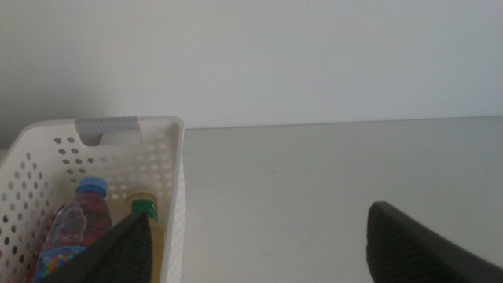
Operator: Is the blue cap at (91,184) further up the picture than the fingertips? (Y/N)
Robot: Y.
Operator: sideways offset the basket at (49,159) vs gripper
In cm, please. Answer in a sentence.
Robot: The lateral shift required before the jaws line up with the basket at (49,159) is 25.5 centimetres left.
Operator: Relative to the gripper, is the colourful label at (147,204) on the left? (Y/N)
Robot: Y.
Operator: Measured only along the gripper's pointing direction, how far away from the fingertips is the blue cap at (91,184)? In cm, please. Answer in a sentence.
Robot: For the fingertips to be even with the blue cap at (91,184), the arm must advance 28.3 centimetres.
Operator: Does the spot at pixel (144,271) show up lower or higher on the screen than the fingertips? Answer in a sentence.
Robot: In the picture, the spot at pixel (144,271) appears lower than the fingertips.
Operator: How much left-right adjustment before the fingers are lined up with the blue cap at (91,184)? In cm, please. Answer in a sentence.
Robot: Measured sideways from the fingers, the position of the blue cap at (91,184) is 19.7 centimetres left.
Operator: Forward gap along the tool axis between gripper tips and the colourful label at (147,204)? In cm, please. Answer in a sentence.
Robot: Along the tool axis, the colourful label at (147,204) sits beyond the tool tip by 31.5 centimetres.
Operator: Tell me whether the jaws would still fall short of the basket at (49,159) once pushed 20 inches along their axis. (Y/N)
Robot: N.
